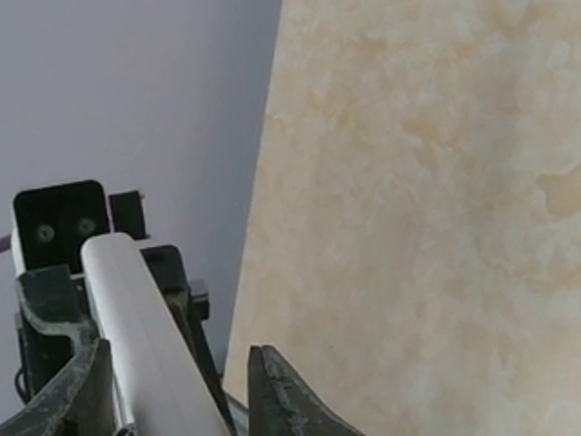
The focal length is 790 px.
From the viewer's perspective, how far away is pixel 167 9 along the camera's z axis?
70.9 centimetres

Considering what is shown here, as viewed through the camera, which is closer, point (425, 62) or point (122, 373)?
point (122, 373)

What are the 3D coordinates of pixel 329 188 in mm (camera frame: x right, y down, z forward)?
(29, -23, 638)

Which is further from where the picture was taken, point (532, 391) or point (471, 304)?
point (471, 304)

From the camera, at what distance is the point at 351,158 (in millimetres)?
618

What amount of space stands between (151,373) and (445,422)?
0.392 m

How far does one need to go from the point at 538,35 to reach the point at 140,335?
0.380m

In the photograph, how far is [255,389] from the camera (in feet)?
0.413

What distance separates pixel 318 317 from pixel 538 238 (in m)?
0.214

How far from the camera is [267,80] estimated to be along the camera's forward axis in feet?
2.563

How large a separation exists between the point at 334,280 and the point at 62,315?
1.215 ft

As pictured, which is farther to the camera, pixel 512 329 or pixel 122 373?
pixel 512 329

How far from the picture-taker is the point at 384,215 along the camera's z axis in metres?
0.582

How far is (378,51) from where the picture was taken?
601 millimetres

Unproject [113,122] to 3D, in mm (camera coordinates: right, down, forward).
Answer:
(-161, -86, 700)

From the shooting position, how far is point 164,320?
0.605 ft

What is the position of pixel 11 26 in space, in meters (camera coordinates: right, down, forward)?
(-0.232, -0.159, 0.635)

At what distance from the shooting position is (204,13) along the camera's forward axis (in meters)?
0.729

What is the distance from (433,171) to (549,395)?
6.51 inches

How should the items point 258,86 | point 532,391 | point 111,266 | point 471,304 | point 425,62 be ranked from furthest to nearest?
point 258,86, point 425,62, point 471,304, point 532,391, point 111,266

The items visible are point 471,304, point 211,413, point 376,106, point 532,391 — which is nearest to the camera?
point 211,413

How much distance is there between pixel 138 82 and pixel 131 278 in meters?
0.530

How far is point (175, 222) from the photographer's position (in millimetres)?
751
